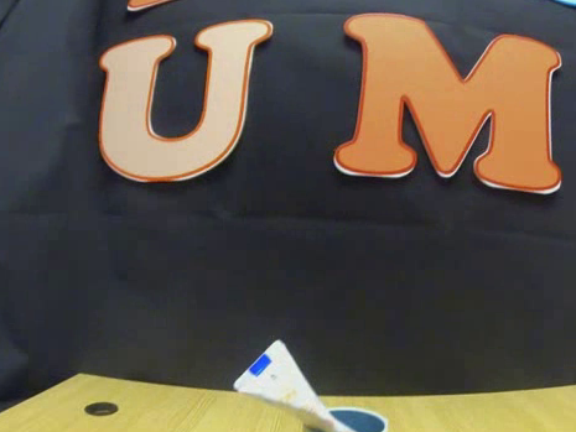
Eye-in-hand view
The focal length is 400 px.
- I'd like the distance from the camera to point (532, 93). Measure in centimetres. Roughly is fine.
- 57 cm
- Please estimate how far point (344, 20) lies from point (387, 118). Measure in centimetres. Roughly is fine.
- 23 cm
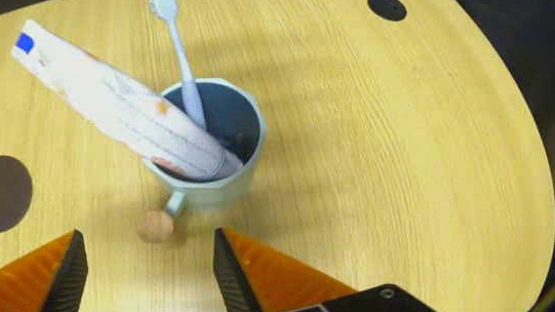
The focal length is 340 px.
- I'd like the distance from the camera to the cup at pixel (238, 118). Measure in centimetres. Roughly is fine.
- 23 cm
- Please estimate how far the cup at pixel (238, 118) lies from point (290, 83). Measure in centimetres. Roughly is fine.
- 12 cm
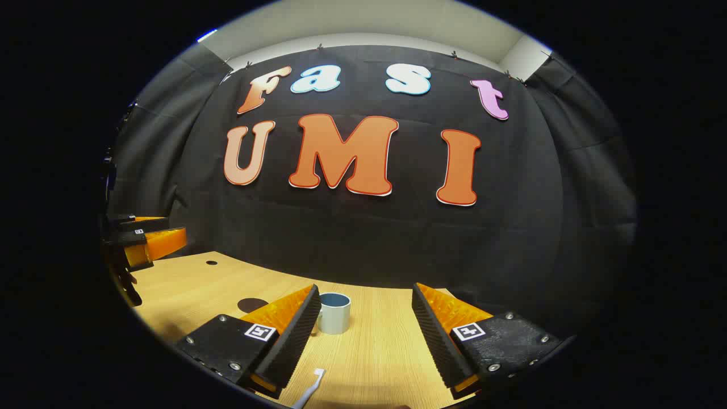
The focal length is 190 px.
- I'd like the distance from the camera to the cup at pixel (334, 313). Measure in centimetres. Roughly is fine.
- 30 cm
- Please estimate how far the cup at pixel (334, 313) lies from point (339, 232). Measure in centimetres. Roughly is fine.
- 36 cm
